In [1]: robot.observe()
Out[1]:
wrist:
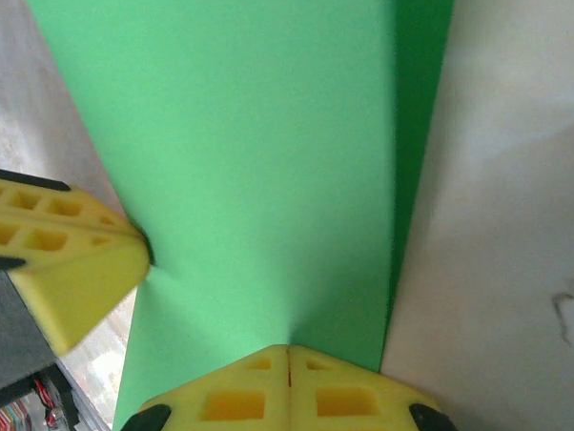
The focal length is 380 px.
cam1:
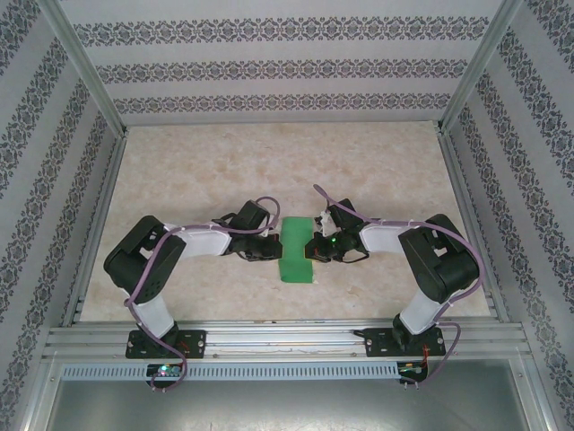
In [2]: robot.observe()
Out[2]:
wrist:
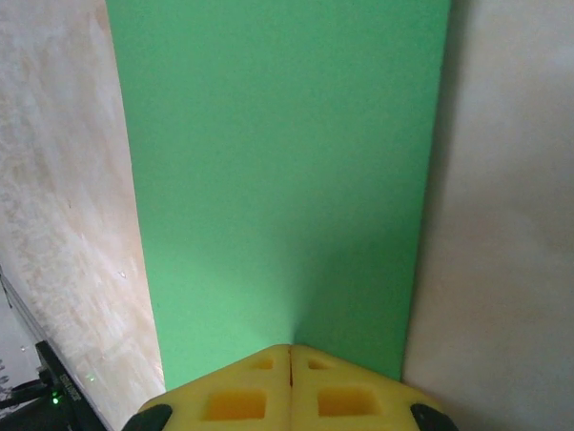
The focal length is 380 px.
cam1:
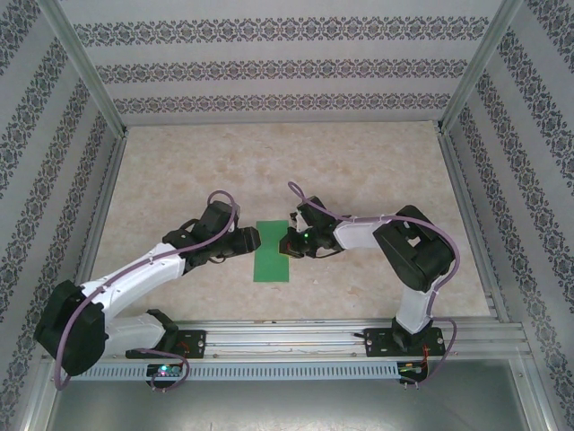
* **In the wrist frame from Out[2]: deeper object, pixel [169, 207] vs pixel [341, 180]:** Pixel [169, 207]
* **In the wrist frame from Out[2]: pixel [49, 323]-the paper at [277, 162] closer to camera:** The paper at [277, 162]
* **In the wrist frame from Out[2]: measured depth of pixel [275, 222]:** 3 in
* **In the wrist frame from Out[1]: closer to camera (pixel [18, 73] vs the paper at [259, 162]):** The paper at [259, 162]
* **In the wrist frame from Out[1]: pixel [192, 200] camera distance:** 4 in
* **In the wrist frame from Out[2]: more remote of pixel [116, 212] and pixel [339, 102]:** Pixel [116, 212]
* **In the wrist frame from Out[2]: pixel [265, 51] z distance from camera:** 3 in
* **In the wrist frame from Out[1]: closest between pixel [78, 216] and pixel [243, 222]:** Pixel [243, 222]
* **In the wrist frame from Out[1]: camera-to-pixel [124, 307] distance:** 7 in
